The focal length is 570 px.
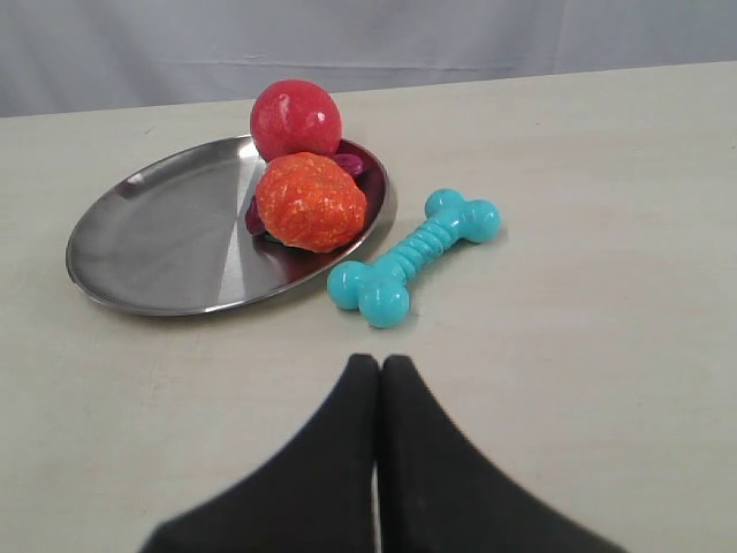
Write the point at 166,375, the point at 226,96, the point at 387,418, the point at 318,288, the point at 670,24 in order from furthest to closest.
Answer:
the point at 226,96
the point at 670,24
the point at 318,288
the point at 166,375
the point at 387,418

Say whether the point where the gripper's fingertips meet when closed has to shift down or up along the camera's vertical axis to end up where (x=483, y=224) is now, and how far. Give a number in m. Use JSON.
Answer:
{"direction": "up", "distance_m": 0.054}

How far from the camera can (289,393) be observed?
0.33 metres

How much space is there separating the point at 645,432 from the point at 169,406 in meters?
0.26

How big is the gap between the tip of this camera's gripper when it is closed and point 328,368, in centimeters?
22.2

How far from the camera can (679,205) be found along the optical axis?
41.9 centimetres

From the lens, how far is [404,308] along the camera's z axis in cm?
34.4

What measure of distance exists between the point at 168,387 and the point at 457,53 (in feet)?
2.89

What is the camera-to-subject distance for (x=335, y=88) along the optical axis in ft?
3.66

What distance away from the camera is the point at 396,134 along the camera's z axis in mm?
574

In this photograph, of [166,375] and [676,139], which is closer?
[166,375]

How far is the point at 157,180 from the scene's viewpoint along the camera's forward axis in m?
0.54

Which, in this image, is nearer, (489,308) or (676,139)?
(489,308)

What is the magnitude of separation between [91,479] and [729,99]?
0.60 metres

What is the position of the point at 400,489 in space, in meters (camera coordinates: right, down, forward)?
(0.004, 0.030, 0.073)

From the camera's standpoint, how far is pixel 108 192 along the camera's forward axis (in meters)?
0.51

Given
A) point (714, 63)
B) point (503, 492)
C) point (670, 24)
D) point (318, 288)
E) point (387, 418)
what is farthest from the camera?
point (670, 24)

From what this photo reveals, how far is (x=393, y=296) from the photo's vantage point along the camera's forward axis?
340 millimetres

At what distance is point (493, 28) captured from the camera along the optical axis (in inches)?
39.64

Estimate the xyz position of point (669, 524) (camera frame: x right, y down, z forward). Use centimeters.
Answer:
(12.9, 11.6, 24.4)

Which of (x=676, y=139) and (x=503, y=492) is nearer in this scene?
(x=503, y=492)

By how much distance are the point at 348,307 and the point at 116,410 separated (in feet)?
0.49

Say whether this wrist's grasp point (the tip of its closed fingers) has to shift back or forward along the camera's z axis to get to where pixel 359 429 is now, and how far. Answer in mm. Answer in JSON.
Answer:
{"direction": "back", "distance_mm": 35}

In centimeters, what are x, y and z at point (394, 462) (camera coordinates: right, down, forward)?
(0.4, 3.1, 8.4)

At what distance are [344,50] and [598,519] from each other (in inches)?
38.09

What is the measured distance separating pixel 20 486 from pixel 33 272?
211 mm

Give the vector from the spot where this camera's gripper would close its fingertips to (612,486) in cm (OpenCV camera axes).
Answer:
(11.0, 7.3, 14.0)
